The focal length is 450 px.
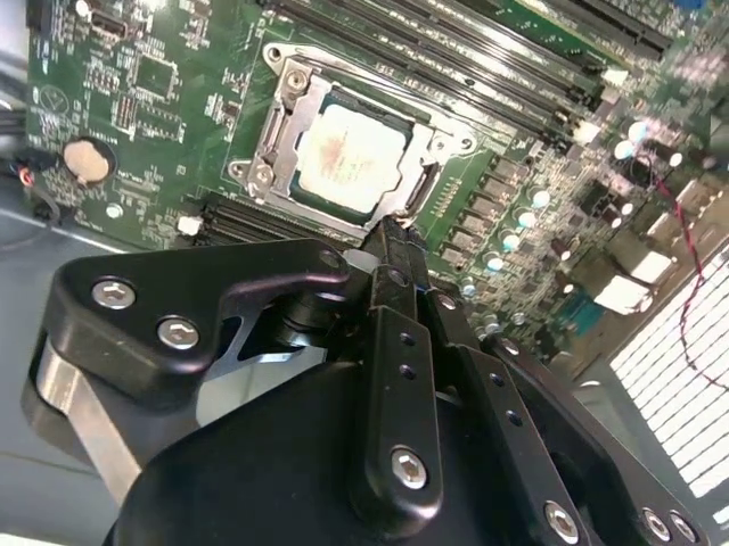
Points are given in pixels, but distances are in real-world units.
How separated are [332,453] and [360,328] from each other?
3.8cm

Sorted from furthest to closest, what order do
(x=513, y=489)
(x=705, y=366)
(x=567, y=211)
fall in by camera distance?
(x=567, y=211) > (x=705, y=366) > (x=513, y=489)

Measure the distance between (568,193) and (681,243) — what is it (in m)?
0.058

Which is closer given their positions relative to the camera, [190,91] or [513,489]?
[513,489]

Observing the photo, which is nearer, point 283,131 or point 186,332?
point 186,332

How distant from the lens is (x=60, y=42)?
188 mm

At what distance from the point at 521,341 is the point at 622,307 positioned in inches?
2.58

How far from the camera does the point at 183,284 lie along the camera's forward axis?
0.079 metres

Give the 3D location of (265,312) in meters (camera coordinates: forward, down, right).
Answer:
(0.106, 0.010, -0.023)

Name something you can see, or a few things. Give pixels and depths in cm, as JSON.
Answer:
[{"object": "circuit board", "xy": [148, 148], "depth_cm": 21.2}, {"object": "cpu cover", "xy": [423, 146], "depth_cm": 20.4}]

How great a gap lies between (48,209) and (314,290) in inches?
7.50

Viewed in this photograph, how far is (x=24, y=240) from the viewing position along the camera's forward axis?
21.0 centimetres

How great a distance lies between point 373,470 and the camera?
0.060 meters

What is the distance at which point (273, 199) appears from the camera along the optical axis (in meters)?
0.223

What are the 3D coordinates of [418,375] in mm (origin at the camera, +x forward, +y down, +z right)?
(83, 19, 10)

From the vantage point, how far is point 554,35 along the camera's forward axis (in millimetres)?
185

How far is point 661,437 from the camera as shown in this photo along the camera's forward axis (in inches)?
7.68

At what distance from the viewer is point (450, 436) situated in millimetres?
81
